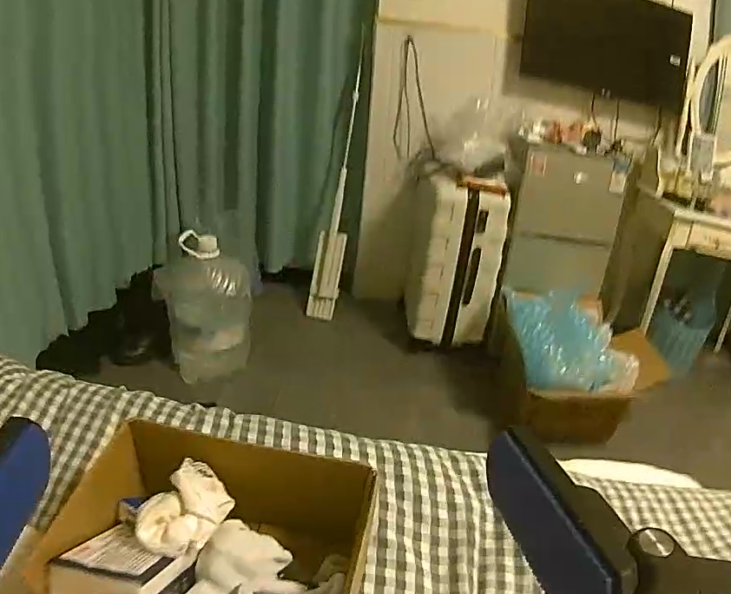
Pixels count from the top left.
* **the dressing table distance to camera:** 1.59 m
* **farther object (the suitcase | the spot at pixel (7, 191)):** The suitcase
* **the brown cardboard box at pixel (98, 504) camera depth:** 0.36 m
